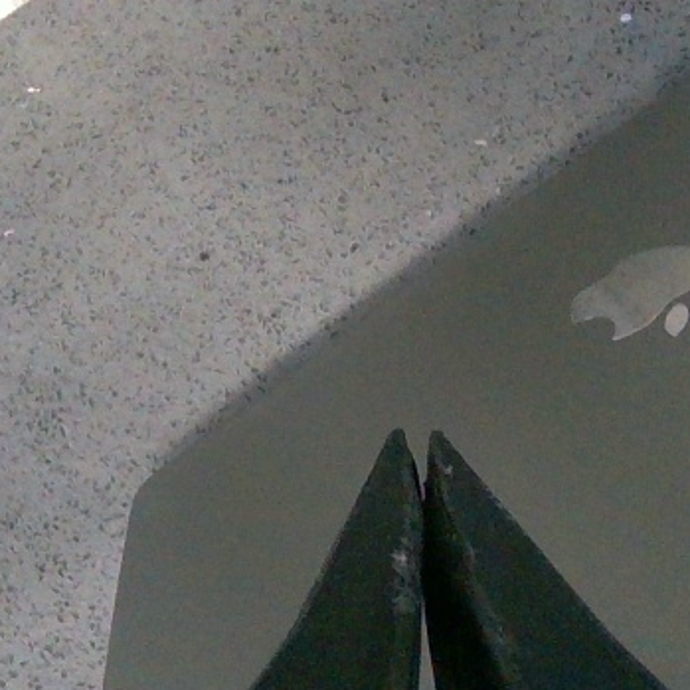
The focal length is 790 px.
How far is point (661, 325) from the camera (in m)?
0.252
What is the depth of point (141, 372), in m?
0.295
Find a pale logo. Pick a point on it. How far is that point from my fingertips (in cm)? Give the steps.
Where the fingertips would meet: pixel (400, 462), depth ~ 10.2 cm
Pale logo: pixel (643, 291), depth ~ 25.8 cm
Ahead = object depth - fingertip depth = 25.8 - 10.2 = 15.6 cm
Right of the fingertips ~ 9.3 cm
Down from the fingertips ~ -2.3 cm
Straight-line distance = sqrt(ahead**2 + right**2 + down**2) = sqrt(15.6**2 + 9.3**2 + (-2.3)**2) = 18.3 cm
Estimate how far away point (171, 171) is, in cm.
32.0
